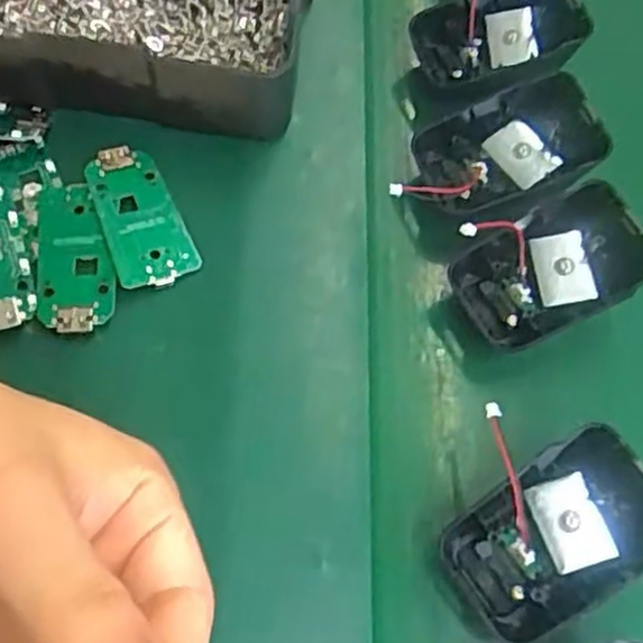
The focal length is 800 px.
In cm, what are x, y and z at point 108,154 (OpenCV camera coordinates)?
(-8.8, -6.9, 32.1)

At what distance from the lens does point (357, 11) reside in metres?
0.380

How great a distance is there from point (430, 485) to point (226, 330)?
3.71 inches

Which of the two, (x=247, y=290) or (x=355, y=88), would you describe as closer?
(x=247, y=290)

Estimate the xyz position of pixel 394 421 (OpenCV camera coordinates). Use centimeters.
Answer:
(2.7, 3.7, 31.2)

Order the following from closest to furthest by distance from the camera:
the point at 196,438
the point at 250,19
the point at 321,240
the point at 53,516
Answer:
the point at 53,516 → the point at 196,438 → the point at 321,240 → the point at 250,19

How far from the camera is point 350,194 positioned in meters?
0.330

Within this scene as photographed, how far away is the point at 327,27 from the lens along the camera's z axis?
0.376m

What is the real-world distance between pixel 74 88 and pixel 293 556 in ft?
0.667

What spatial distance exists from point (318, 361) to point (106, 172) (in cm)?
11.6

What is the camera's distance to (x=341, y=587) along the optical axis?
0.279 metres

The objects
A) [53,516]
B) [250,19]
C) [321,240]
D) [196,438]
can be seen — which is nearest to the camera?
[53,516]

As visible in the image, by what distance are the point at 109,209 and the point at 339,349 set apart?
0.351 ft

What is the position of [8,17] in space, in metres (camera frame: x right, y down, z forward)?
(-0.130, -0.127, 0.316)

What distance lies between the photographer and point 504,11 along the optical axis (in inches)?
14.15

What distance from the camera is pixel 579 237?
315mm

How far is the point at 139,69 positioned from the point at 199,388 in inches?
5.02

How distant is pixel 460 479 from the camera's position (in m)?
0.304

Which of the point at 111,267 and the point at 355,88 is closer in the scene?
the point at 111,267

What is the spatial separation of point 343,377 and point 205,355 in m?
0.052

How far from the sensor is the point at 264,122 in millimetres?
321

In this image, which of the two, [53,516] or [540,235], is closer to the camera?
[53,516]

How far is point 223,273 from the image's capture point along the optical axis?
1.020 feet
